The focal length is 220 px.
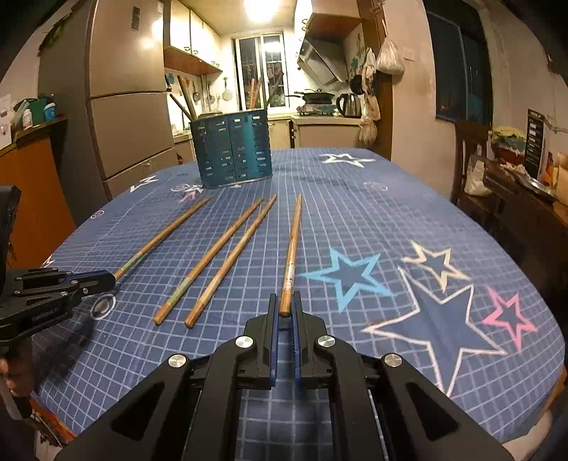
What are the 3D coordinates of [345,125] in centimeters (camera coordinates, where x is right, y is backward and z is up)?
(44.4, -136.1, 82.9)

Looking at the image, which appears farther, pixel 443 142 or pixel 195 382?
pixel 443 142

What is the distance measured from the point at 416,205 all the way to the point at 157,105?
122.2cm

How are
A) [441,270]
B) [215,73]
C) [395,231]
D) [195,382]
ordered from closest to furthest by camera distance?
[195,382], [441,270], [395,231], [215,73]

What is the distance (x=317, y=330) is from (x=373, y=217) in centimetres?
20.1

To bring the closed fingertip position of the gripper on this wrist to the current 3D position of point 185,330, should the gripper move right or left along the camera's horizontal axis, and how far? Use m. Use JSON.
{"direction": "left", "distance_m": 0.073}

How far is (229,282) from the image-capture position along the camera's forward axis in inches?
7.16

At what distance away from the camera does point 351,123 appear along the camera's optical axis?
134.5 cm

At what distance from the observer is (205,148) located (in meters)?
0.36

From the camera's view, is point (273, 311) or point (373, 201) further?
point (373, 201)

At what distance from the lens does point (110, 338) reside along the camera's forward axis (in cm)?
12.7

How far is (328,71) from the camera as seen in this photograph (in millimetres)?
1701

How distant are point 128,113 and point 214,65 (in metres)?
2.28

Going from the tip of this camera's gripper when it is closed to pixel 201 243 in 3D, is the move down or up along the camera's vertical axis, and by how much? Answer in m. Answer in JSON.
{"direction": "up", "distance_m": 0.035}

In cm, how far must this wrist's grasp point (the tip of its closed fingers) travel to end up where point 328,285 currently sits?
5.3

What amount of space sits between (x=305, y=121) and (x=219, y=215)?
53.00 inches

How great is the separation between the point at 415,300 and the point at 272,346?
12.4 centimetres

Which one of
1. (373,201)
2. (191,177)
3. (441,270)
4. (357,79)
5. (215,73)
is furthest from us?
(215,73)

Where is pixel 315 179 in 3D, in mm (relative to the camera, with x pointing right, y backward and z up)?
(58, -385, 112)

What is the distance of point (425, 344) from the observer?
111 millimetres

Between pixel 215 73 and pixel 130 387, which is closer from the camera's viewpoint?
pixel 130 387

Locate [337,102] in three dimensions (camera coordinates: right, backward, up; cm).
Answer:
(41.3, -138.0, 106.0)

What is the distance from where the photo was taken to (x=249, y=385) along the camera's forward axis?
0.07 m

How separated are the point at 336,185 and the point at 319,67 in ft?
7.70

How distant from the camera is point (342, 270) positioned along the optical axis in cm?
18.3

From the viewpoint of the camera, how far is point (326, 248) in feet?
0.70

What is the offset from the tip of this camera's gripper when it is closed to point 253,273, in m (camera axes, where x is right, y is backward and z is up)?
(-0.027, -0.060, 0.008)
